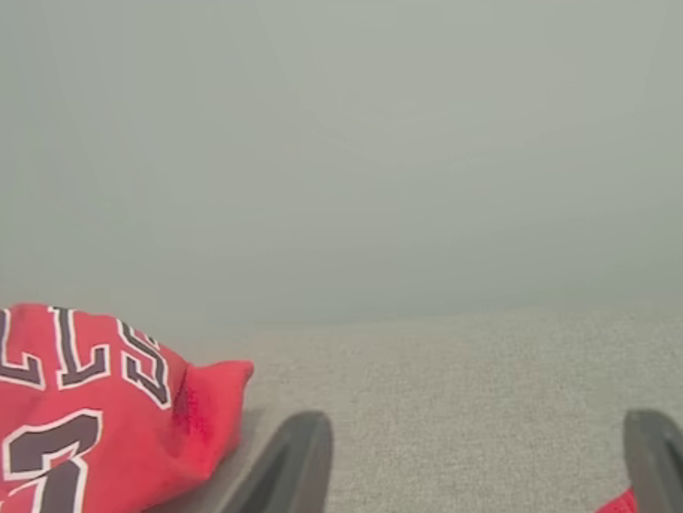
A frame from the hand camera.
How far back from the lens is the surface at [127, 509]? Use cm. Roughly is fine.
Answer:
Approx. 28 centimeters.
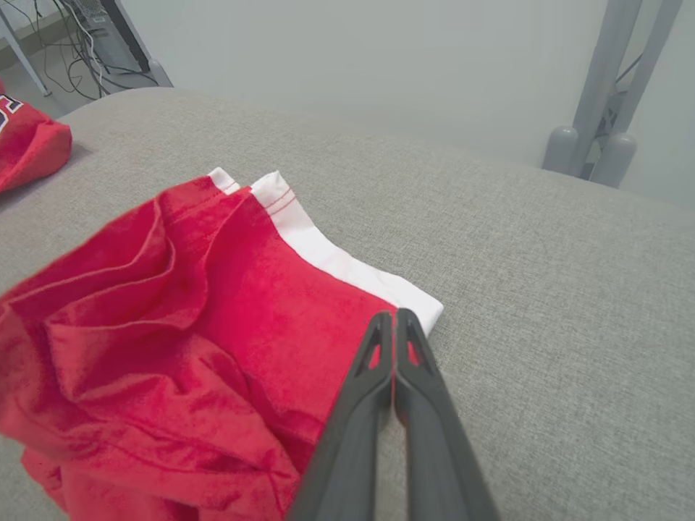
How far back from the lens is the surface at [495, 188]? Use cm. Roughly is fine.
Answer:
Approx. 27 centimeters.
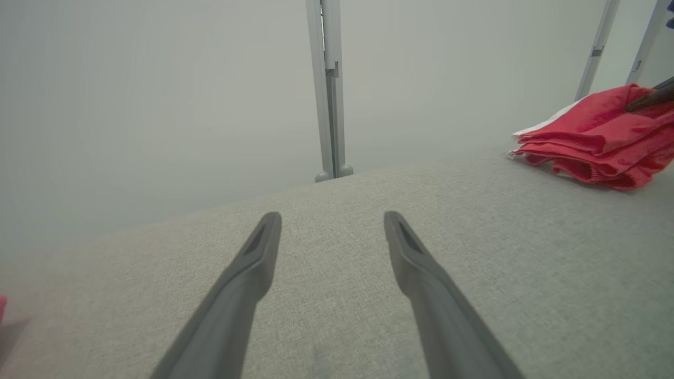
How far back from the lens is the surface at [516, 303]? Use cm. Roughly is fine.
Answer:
Approx. 17 centimeters.
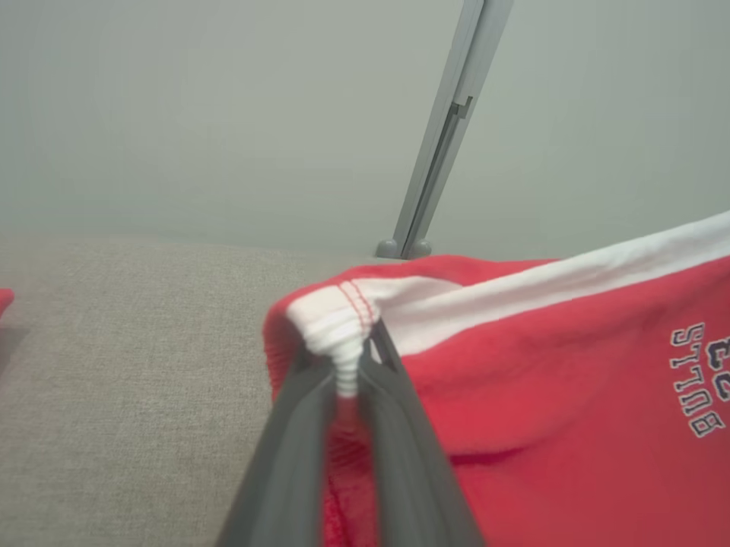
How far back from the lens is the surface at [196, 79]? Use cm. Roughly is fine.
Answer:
Approx. 50 centimeters.
